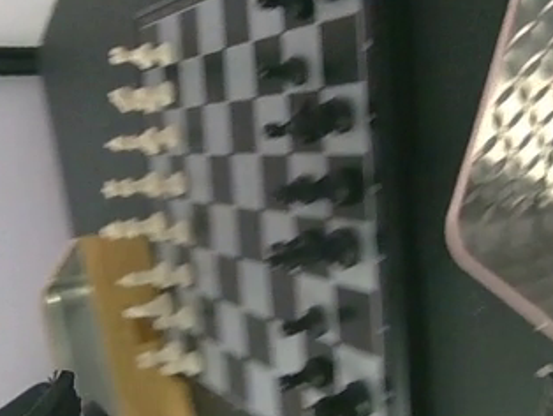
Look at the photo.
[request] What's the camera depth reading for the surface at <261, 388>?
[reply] 42 cm
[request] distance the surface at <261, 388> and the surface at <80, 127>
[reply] 42 cm
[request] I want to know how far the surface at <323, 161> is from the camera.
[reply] 34 cm
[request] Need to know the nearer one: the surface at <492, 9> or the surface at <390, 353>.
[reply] the surface at <492, 9>
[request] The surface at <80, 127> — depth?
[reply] 73 cm
